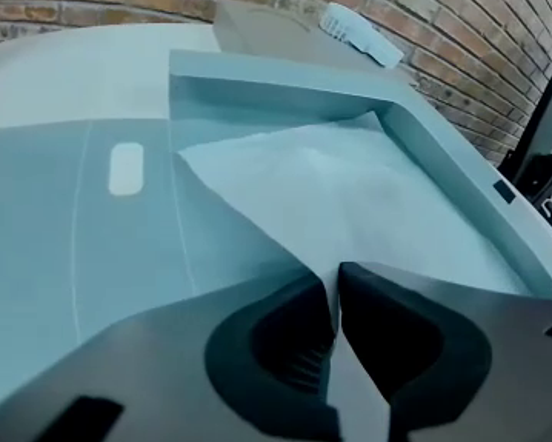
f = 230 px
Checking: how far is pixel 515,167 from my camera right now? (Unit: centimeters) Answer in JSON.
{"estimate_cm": 42.3}
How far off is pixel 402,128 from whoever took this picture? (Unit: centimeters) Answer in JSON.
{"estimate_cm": 16.6}
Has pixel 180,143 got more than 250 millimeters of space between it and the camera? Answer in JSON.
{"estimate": false}
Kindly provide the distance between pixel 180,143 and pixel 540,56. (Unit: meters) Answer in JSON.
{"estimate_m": 1.067}
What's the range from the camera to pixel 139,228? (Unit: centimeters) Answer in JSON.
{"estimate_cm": 12.0}
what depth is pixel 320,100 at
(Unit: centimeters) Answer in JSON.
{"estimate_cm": 14.9}
